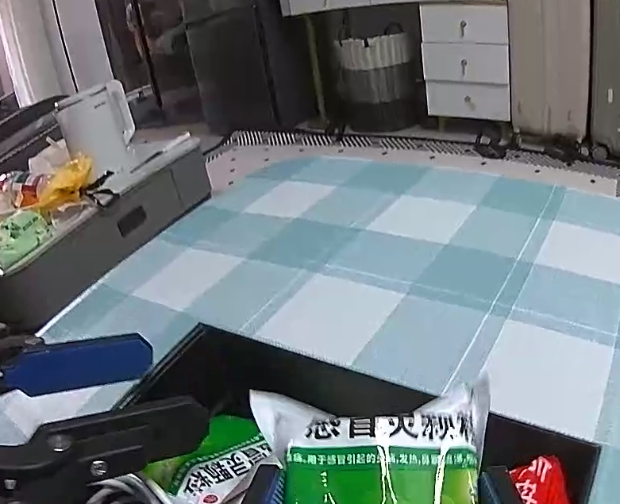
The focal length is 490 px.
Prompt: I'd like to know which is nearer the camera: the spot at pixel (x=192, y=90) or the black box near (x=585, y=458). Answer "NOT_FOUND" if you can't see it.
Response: The black box near (x=585, y=458)

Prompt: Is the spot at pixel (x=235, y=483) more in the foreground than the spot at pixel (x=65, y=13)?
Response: Yes

